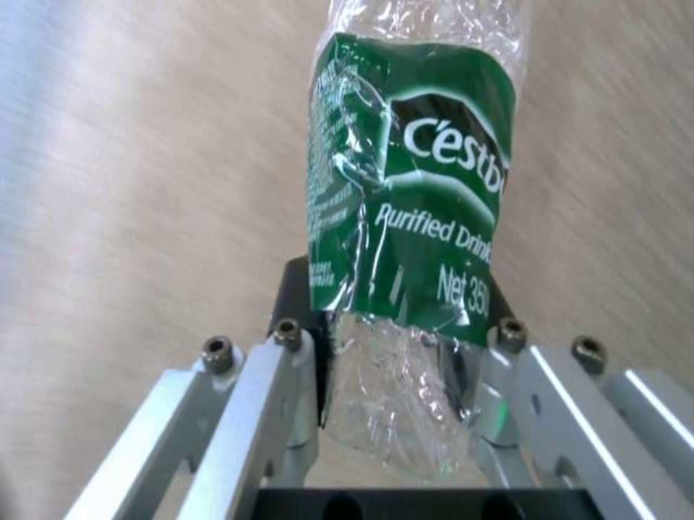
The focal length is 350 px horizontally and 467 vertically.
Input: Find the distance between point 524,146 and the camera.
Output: 17.9 cm
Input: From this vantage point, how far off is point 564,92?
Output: 17.3 cm
